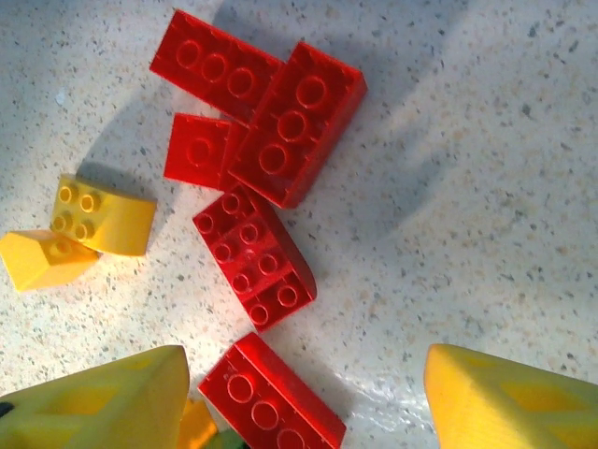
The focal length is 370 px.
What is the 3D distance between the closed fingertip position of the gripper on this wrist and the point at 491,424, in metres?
0.044

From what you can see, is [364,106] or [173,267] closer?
[364,106]

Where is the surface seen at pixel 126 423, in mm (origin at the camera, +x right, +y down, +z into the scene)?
(-30, 34, 62)

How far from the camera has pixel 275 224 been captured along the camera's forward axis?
0.170 meters

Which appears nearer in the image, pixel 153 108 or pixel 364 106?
pixel 364 106

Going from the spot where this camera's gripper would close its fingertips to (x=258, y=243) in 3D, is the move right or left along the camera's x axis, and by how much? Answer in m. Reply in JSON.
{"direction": "left", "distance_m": 0.020}

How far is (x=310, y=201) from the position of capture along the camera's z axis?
176 millimetres

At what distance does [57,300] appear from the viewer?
0.228 metres

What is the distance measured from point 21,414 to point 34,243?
0.163m

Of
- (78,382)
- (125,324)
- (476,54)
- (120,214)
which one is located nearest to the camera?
(78,382)

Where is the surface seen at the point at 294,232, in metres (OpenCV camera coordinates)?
(-0.003, 0.002, 0.179)

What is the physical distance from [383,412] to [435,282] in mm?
65

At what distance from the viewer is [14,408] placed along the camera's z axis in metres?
0.062

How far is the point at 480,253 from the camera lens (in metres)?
0.153

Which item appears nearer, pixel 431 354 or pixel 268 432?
pixel 431 354

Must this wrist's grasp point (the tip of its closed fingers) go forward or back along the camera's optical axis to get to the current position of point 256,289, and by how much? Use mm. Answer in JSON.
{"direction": "forward", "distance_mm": 71}

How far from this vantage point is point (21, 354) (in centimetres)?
23.9

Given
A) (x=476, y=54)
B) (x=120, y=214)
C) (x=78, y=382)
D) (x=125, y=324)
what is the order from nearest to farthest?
(x=78, y=382)
(x=476, y=54)
(x=120, y=214)
(x=125, y=324)

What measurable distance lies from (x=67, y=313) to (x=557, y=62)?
0.939ft

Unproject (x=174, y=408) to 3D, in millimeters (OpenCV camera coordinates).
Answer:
(-29, 42, 84)

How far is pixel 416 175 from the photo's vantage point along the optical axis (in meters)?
0.161

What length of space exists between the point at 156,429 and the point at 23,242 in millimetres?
171

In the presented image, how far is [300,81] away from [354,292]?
9.6cm

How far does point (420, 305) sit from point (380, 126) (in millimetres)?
82

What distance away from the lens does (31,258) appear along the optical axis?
0.629 feet

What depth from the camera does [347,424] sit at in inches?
6.80

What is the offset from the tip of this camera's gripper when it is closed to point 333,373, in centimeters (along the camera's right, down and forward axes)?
(1.4, 3.5, 8.1)
